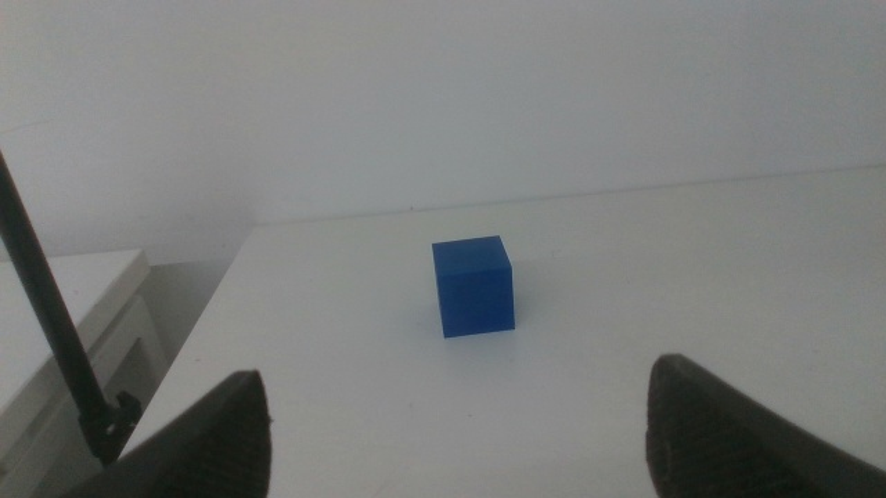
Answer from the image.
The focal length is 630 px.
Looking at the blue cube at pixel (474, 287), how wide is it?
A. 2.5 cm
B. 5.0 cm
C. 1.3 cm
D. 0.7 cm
B
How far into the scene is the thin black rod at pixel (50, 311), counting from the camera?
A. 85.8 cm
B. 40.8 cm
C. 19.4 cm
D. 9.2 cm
B
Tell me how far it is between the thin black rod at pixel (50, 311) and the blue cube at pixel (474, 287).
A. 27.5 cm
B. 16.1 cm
A
